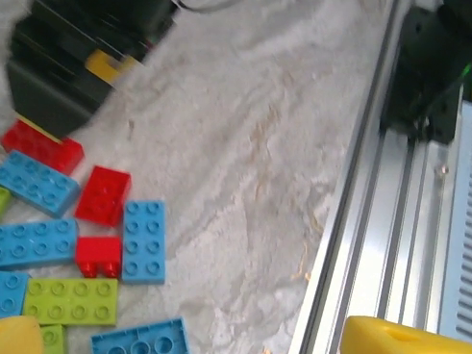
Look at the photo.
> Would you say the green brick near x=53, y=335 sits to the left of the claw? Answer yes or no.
Yes.
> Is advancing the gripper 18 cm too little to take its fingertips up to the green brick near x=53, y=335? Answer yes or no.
No.
